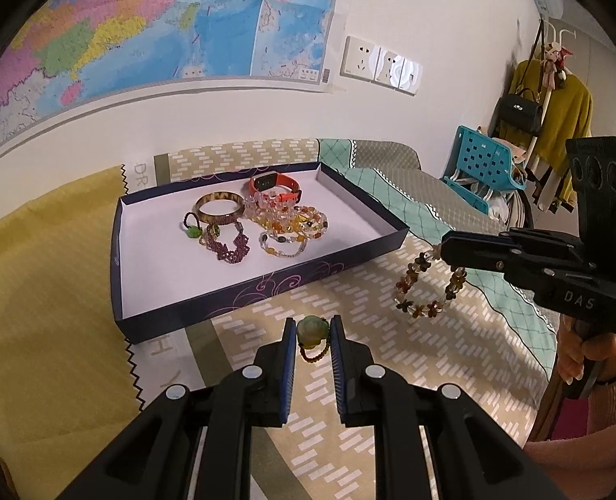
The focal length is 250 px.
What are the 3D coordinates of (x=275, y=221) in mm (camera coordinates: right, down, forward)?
(-34, -31, 265)

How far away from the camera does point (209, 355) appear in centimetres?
15.7

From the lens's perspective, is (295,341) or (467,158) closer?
(295,341)

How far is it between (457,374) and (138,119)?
484mm

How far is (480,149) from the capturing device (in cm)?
66.8

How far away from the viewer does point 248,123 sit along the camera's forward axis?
36.8cm

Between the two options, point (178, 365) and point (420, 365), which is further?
point (420, 365)

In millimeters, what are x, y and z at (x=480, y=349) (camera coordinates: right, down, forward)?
(170, 95, 187)

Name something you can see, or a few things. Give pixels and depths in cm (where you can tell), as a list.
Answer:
- brown bangle (220,207)
- beige patterned cloth (316,412): 13.8 cm
- orange watch (273,182): 34.1 cm
- yellow cloth (46,307)
- shallow dark-blue box (265,284): 18.9 cm
- green stone ring (312,333)

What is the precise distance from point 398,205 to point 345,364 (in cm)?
32.8

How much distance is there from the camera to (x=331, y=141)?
46.2cm

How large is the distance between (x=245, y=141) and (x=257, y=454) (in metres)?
0.415

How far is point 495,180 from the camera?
0.660 m

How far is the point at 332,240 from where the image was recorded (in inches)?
10.92

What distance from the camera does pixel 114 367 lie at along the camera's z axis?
12.7 centimetres

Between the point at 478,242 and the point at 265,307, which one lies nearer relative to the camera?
the point at 478,242

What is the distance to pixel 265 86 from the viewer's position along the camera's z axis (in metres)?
0.341

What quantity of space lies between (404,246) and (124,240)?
32.8cm
